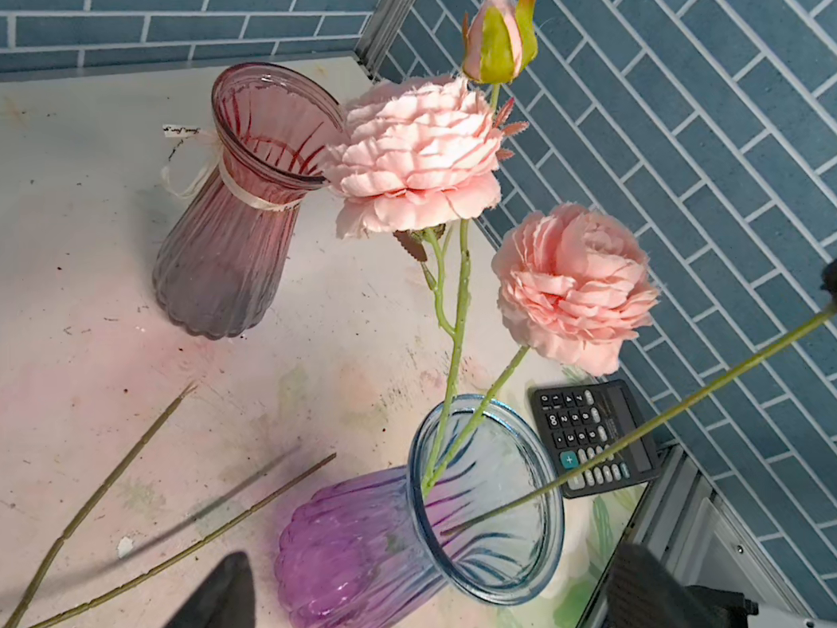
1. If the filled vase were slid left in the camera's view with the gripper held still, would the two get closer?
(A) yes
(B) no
B
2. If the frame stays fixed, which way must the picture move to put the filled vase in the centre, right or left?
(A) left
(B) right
B
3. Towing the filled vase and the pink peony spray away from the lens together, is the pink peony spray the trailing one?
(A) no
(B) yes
B
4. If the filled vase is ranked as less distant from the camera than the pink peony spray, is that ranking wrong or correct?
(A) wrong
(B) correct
A
